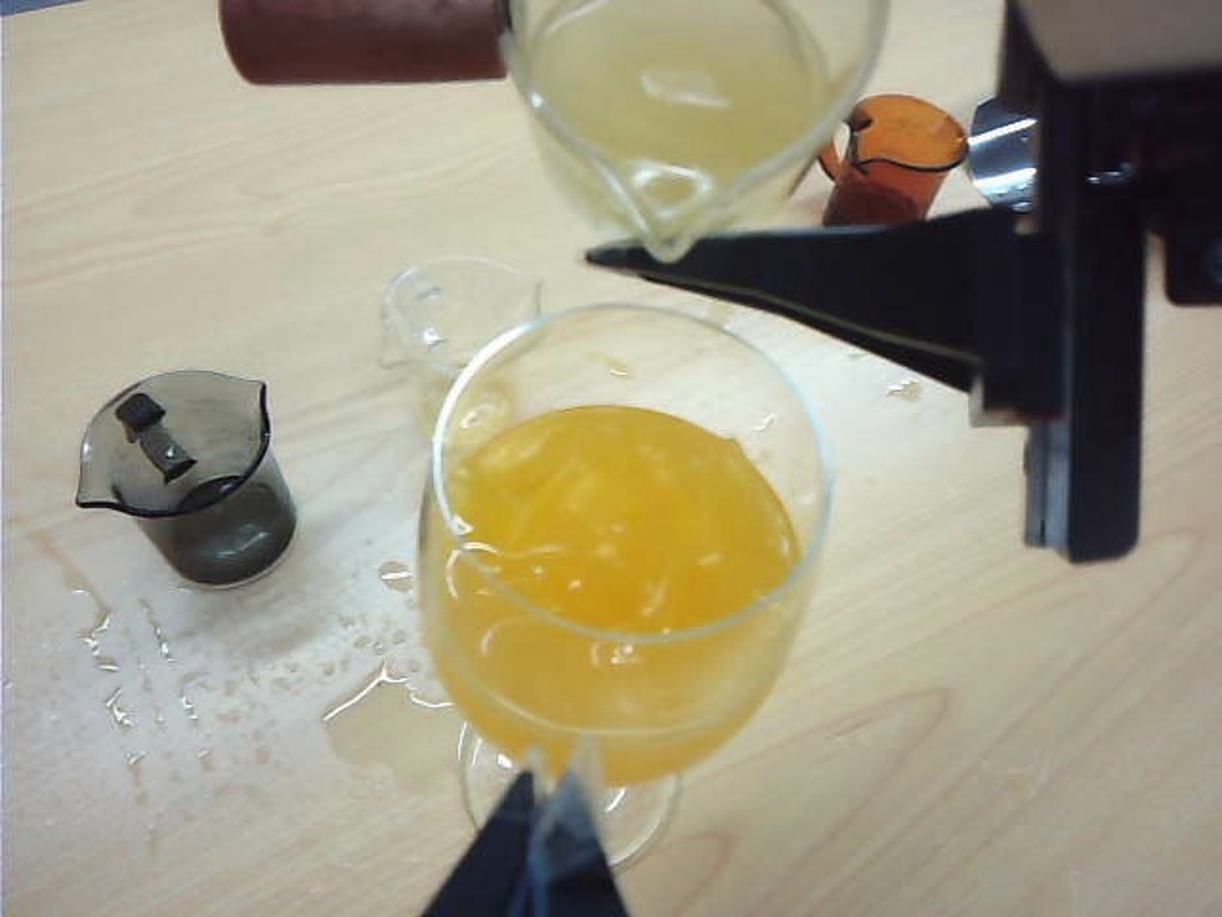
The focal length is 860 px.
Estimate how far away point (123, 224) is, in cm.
42.4
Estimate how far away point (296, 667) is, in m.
0.315
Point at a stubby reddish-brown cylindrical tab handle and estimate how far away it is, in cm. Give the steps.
Location: (277, 39)
Edge pixels: (226, 42), (495, 42)
Span in pixels = 495 - 226 = 269 px
True span ≈ 4.4 cm
Depth = focal length × true span / span in pixels = 860 × 4.4 / 269 = 14.1 cm
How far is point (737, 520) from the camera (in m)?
0.166
